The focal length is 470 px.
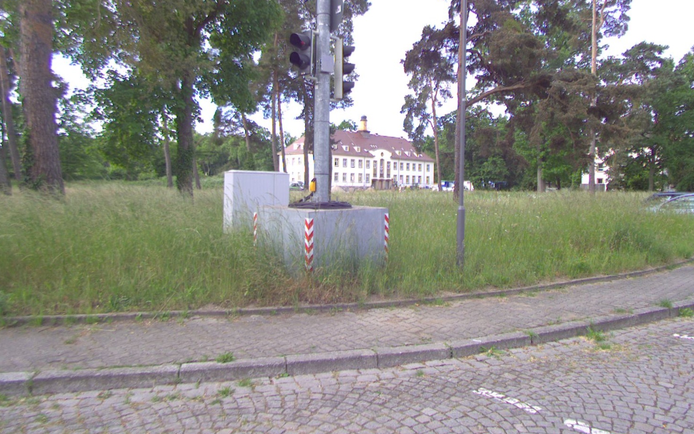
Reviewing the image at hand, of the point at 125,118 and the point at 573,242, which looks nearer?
the point at 573,242

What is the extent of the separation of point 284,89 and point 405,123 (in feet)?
82.4

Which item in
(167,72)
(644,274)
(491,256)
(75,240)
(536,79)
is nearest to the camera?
(75,240)

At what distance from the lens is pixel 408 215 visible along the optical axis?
9.22m

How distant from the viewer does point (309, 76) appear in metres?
6.52

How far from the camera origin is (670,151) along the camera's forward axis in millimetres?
63746

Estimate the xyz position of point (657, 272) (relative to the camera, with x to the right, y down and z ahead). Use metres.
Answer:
(5.41, 0.93, 8.18)

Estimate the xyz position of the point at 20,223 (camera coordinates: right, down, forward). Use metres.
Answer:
(-4.79, 0.09, 6.97)

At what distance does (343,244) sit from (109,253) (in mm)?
2810

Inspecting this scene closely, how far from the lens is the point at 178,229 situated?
7.12 metres

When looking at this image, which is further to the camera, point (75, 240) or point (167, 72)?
point (167, 72)

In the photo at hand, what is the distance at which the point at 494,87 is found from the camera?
19580mm

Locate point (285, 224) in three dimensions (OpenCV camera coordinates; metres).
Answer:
(-0.81, 0.09, 6.29)

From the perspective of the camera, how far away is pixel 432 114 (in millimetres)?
72981

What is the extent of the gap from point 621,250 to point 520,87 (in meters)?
14.4

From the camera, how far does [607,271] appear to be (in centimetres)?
767

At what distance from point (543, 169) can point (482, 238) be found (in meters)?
58.5

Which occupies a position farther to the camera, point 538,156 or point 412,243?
point 538,156

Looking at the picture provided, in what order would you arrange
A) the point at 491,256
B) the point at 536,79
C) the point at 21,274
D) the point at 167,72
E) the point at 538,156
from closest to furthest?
the point at 21,274 → the point at 491,256 → the point at 167,72 → the point at 536,79 → the point at 538,156

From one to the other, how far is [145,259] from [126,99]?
1347cm

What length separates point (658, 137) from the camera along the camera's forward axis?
205 ft

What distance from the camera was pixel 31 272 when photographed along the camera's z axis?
545 cm

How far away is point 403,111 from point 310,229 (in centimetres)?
6631
